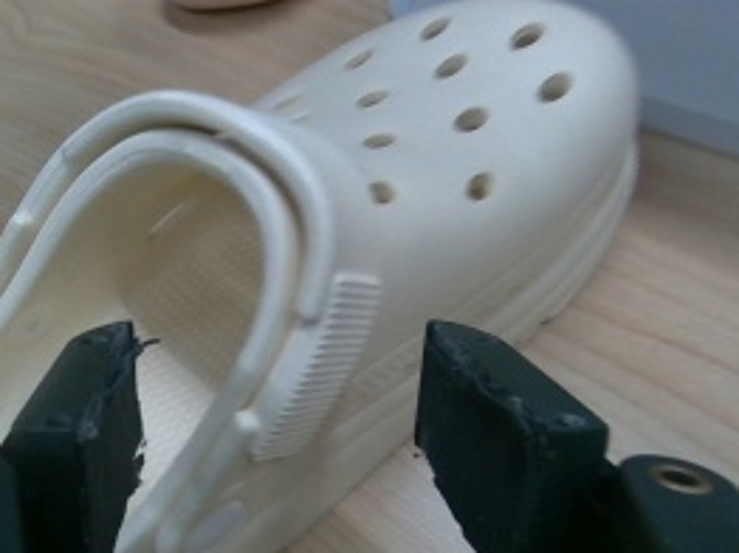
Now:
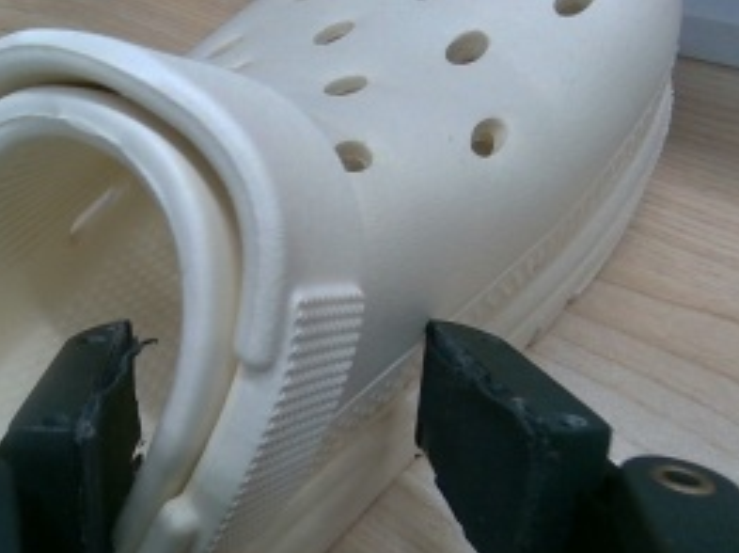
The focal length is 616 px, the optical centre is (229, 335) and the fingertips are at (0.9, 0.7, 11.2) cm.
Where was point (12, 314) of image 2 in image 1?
[99, 295]
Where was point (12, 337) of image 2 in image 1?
[95, 313]
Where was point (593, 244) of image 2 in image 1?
[565, 275]
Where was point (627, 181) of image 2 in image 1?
[594, 229]
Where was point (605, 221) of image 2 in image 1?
[575, 258]
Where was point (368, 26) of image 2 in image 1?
[397, 96]
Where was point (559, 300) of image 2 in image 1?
[536, 319]
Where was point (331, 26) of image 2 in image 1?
[369, 94]
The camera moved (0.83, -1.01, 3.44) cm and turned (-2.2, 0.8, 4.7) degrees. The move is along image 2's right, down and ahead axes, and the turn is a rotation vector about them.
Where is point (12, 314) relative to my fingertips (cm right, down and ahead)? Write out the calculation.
Same point in image 1: (99, 295)
Lens distortion: small
Corrected for the turn = (99, 295) rotated by (2.2, -0.8, -4.7) degrees = (86, 282)
Disparity in x = 86 - 12 = 74 px
Pixels from centre = 86 - 229 = -143 px
Depth = (focal length · move right - pixels from centre · move ahead) / disparity = (616 · 0.83 - (-143) · 3.44) / 74 = (511.28 - (-491.92)) / 74 = 1003.2 / 74 = 13.6 cm
Right of the camera = (x - centre x) · depth / focal length = (12 - 229) · 13.6 / 616 = -4.8 cm
Down from the camera = (y - centre y) · depth / focal length = (314 - 335) · 13.6 / 616 = -0.5 cm
Offset = (right, down, depth) - fingertips = (-4.8, -0.5, 13.6) - (0.9, 0.7, 11.2) = (-5.7, -1.2, 2.4) cm
Would closing now pinch that exact spot? no
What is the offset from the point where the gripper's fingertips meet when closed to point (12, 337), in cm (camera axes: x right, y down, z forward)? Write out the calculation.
Same point in image 1: (95, 313)
Lens distortion: small
Corrected for the turn = (95, 313) rotated by (2.2, -0.8, -4.7) degrees = (83, 301)
Disparity in x = 83 - 12 = 71 px
Pixels from centre = 83 - 229 = -146 px
Depth = (focal length · move right - pixels from centre · move ahead) / disparity = (616 · 0.83 - (-146) · 3.44) / 71 = (511.28 - (-502.24)) / 71 = 1013.52 / 71 = 14.3 cm
Right of the camera = (x - centre x) · depth / focal length = (12 - 229) · 14.3 / 616 = -5.0 cm
Down from the camera = (y - centre y) · depth / focal length = (337 - 335) · 14.3 / 616 = 0.0 cm
Offset = (right, down, depth) - fingertips = (-5.0, 0.0, 14.3) - (0.9, 0.7, 11.2) = (-5.9, -0.7, 3.1) cm
Would closing now pinch that exact spot? no
